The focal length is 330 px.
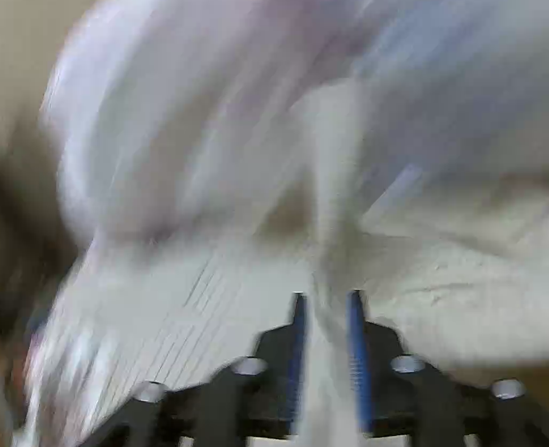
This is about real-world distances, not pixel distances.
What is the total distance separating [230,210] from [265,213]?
3.9cm

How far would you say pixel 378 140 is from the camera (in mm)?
252

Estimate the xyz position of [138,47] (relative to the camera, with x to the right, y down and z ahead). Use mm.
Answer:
(-135, -162, 260)

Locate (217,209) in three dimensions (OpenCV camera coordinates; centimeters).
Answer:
(-5.8, -1.4, 33.2)

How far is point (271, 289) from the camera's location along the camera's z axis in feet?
0.934

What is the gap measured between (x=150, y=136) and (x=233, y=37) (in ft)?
0.420

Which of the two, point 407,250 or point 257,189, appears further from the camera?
point 257,189

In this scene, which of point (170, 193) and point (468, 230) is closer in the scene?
point (468, 230)

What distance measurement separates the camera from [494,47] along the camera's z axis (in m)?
0.160

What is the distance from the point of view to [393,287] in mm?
223

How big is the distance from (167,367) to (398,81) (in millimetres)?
313

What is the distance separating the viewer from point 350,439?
0.158 m

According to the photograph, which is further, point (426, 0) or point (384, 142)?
point (384, 142)

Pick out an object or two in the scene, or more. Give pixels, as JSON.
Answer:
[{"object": "sweater", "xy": [334, 172]}]

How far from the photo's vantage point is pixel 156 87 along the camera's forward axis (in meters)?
0.277

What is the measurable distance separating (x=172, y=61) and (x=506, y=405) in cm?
31.6

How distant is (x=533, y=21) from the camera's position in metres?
0.133

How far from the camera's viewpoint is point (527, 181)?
205 mm
